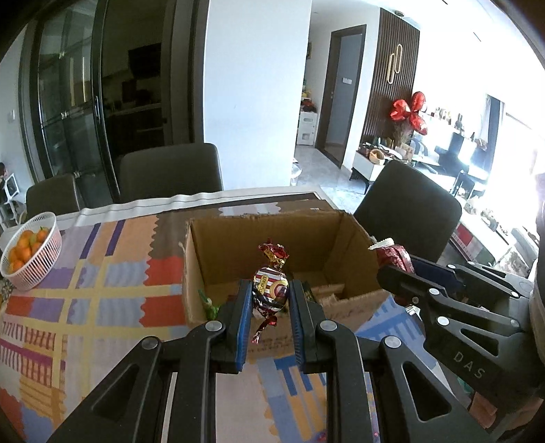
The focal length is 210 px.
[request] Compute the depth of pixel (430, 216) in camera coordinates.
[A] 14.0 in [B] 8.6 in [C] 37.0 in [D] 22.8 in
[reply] D
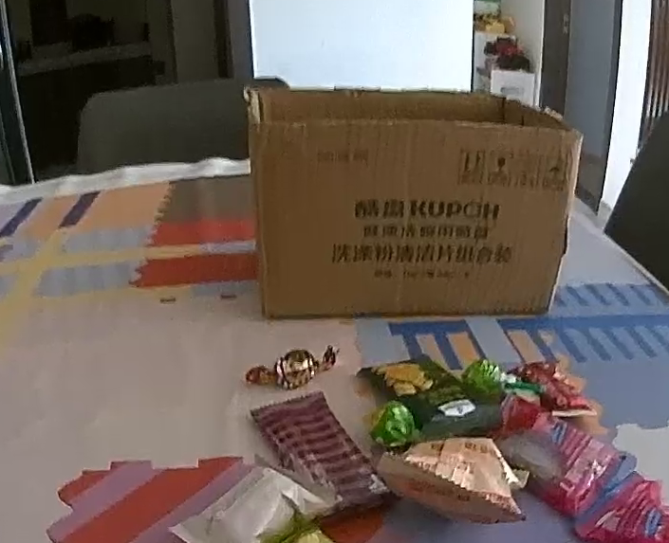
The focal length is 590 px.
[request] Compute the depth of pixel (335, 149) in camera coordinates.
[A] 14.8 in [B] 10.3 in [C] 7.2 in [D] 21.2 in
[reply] A
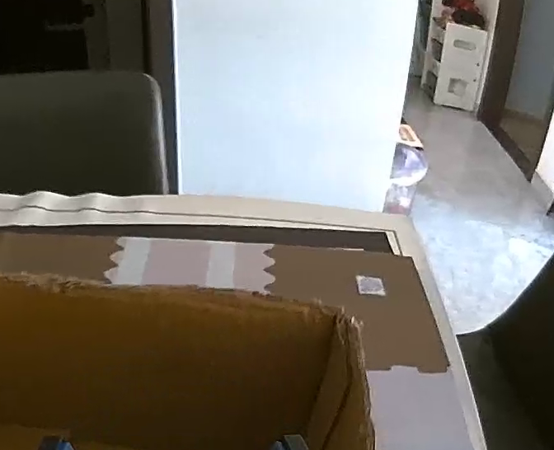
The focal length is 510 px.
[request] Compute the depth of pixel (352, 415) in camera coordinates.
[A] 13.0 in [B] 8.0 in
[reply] B
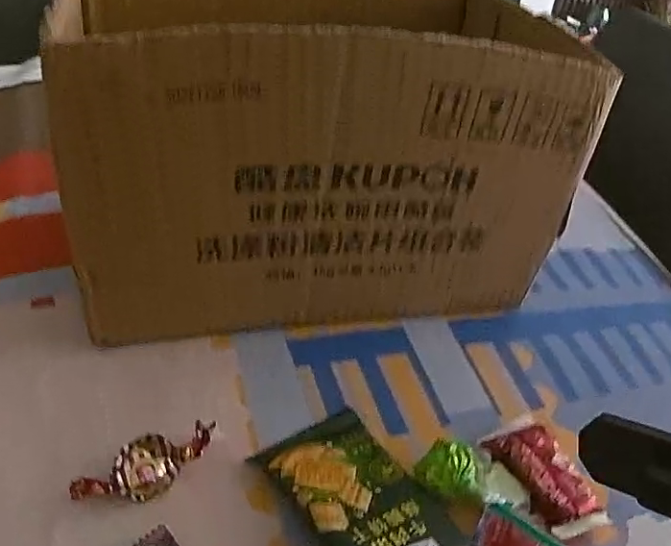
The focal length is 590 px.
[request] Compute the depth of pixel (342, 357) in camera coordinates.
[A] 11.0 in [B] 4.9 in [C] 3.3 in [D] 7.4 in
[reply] A
